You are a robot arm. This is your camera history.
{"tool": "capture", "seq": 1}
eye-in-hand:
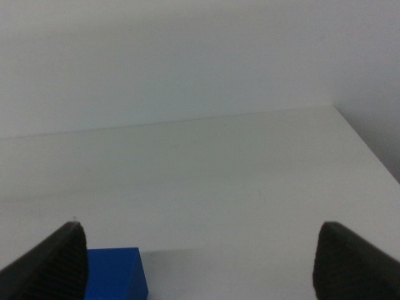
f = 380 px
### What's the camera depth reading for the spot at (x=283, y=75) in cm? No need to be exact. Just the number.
62

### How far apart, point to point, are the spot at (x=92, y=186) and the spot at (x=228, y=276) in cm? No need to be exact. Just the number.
24

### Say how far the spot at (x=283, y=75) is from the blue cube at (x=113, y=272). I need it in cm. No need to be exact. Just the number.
45

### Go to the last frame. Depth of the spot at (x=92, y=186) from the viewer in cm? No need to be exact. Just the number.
49

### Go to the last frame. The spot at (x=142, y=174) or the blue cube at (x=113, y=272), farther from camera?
spot at (x=142, y=174)

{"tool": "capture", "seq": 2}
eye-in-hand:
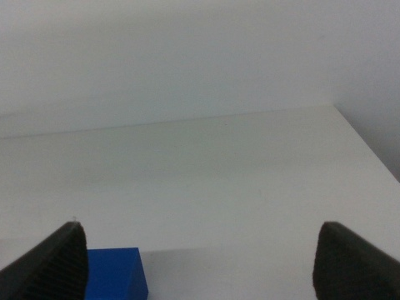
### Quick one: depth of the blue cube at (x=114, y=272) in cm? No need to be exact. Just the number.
28

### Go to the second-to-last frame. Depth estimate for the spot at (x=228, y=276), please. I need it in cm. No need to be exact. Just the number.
33

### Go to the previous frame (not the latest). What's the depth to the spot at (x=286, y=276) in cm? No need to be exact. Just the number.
33

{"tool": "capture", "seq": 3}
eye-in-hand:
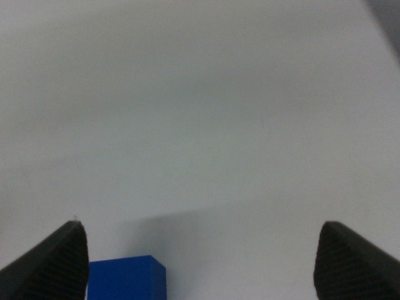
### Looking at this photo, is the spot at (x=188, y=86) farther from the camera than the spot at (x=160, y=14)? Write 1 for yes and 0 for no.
0

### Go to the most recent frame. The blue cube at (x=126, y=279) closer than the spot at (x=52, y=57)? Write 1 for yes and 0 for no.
1

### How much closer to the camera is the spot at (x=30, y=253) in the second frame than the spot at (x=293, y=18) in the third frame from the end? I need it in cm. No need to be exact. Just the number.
48

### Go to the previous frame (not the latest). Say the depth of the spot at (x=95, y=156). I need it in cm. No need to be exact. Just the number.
56

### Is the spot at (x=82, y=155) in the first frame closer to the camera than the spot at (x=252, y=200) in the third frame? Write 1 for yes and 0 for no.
0

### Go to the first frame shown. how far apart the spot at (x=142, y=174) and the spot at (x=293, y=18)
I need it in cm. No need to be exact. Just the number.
32

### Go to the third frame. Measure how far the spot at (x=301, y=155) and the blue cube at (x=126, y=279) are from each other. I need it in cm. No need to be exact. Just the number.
20

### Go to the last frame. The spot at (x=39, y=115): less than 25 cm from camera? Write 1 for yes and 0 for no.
0

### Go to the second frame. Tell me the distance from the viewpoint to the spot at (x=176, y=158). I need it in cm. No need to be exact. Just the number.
54

